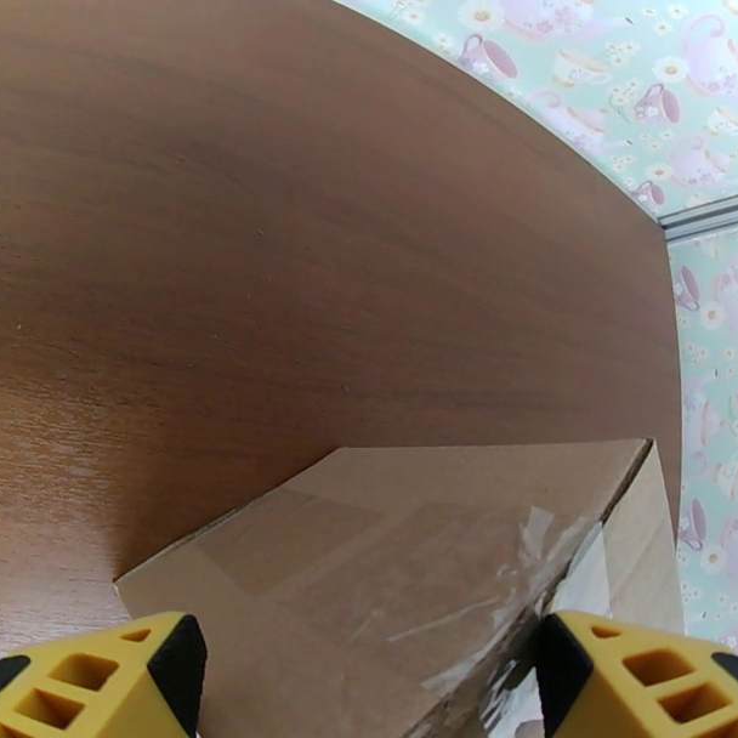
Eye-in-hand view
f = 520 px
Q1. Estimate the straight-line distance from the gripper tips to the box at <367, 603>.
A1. Around 17 mm to the box at <367, 603>.

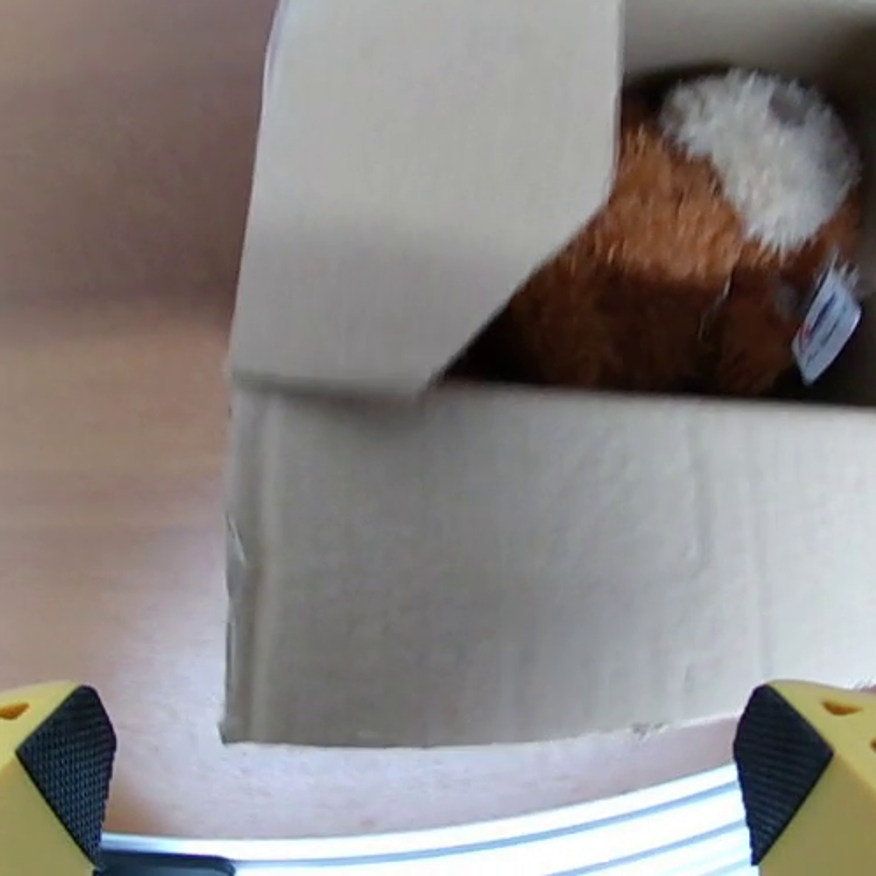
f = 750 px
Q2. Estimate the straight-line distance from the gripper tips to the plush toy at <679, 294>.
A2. Around 175 mm to the plush toy at <679, 294>.

